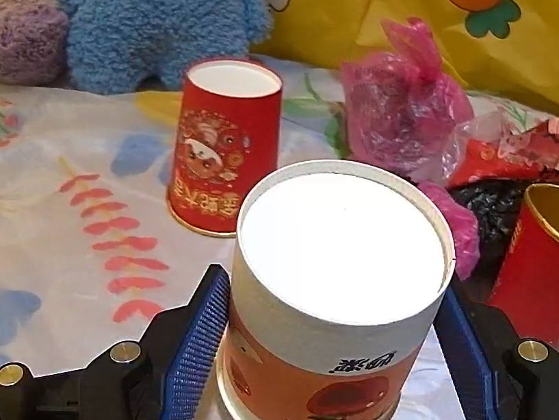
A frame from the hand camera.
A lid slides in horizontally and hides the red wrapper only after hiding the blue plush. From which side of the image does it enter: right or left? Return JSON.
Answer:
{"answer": "left"}
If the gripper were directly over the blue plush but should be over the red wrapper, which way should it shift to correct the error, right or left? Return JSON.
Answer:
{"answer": "right"}
